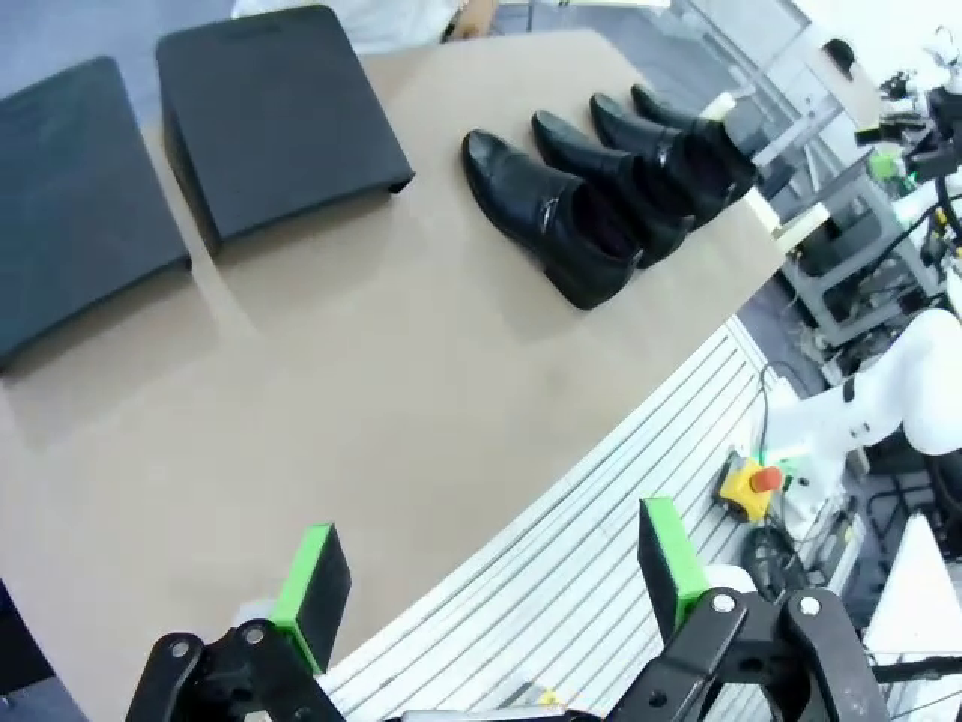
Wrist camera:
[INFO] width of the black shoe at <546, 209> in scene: 10.2 cm.
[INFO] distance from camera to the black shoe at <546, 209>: 59.0 cm.
